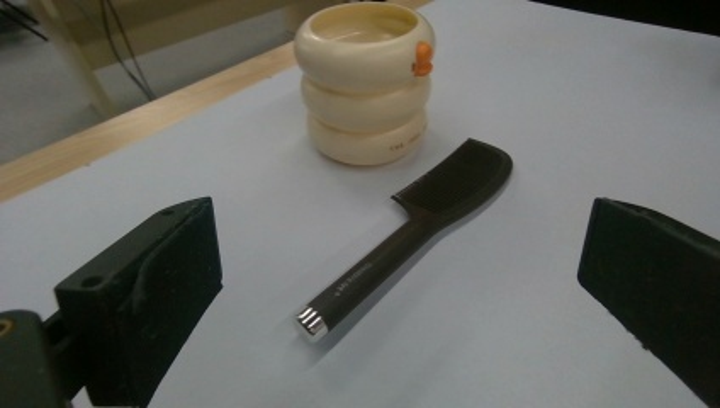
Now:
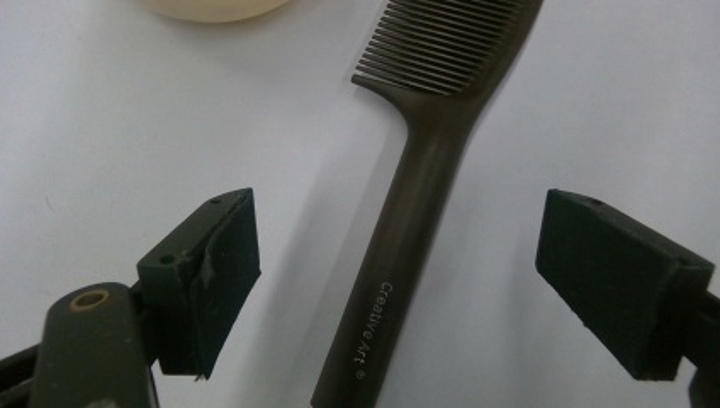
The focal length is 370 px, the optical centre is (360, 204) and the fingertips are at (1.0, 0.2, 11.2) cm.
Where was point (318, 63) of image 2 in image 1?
[381, 188]
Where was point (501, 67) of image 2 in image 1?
[467, 207]
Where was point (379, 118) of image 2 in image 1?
[397, 216]
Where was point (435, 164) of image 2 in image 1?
[410, 236]
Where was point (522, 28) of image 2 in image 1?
[486, 193]
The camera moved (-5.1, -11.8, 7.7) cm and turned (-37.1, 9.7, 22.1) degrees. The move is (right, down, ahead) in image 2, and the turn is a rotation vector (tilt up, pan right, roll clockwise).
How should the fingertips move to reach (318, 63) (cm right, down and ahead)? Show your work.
Match in image 1: (381, 188)
Lens distortion: small
Without the rotation = (381, 188) rotated by (37.1, -9.7, -22.1) degrees = (247, -91)
Parallax in y = -91 − 63 = -154 px
Pixels from centre = -91 − 204 = -295 px
Depth = (focal length × move down − pixels from centre × move ahead) ÷ parallax = (370 × (-11.8) − (-295) × 7.7) ÷ (-154) = (-4366 − (-2271.5)) ÷ (-154) = -2094.5 ÷ (-154) = 13.6 cm
Right of the camera = (x − centre x) × depth ÷ focal length = (318 − 360) × 13.6 ÷ 370 = -1.5 cm
Down from the camera = (y − centre y) × depth ÷ focal length = (63 − 204) × 13.6 ÷ 370 = -5.2 cm
From the fingertips = (right, down, depth) − fingertips = (-1.5, -5.2, 13.6) − (1.0, 0.2, 11.2) = (-2.5, -5.4, 2.4) cm
Is that point where the fingertips would close? no
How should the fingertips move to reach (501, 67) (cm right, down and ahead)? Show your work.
Match in image 1: (467, 207)
Lens distortion: small
Without the rotation = (467, 207) rotated by (37.1, -9.7, -22.1) degrees = (358, -102)
Parallax in y = -102 − 67 = -169 px
Pixels from centre = -102 − 204 = -306 px
Depth = (focal length × move down − pixels from centre × move ahead) ÷ parallax = (370 × (-11.8) − (-306) × 7.7) ÷ (-169) = (-4366 − (-2356.2)) ÷ (-169) = -2009.8 ÷ (-169) = 11.9 cm
Right of the camera = (x − centre x) × depth ÷ focal length = (501 − 360) × 11.9 ÷ 370 = 4.5 cm
Down from the camera = (y − centre y) × depth ÷ focal length = (67 − 204) × 11.9 ÷ 370 = -4.4 cm
From the fingertips = (right, down, depth) − fingertips = (4.5, -4.4, 11.9) − (1.0, 0.2, 11.2) = (3.5, -4.6, 0.7) cm
Is that point where the fingertips would close? no
